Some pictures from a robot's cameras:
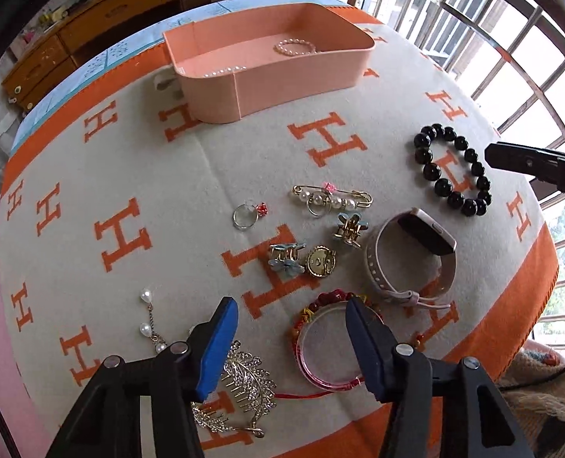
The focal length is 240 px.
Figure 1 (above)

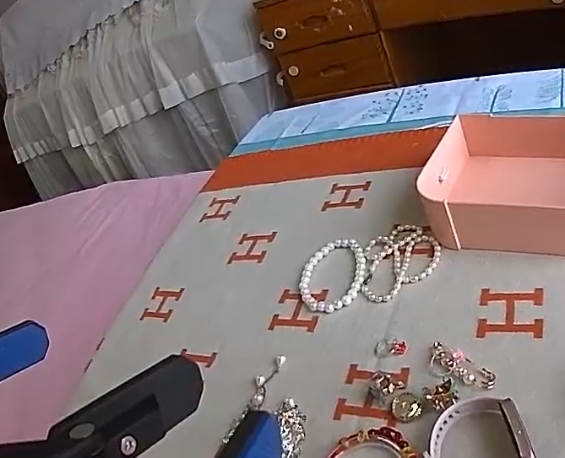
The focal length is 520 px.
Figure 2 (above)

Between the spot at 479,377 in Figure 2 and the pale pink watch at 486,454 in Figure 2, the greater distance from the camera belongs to the spot at 479,377 in Figure 2.
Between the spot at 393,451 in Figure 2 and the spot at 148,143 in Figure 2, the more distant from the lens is the spot at 148,143 in Figure 2.
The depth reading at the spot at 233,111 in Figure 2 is 1.57 metres.
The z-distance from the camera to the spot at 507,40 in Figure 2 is 1.37 metres.
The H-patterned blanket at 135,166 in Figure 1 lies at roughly 0.16 metres from the camera.
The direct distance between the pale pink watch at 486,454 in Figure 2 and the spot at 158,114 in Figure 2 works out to 1.64 metres.
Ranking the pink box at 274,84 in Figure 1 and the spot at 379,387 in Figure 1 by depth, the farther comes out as the pink box at 274,84 in Figure 1.
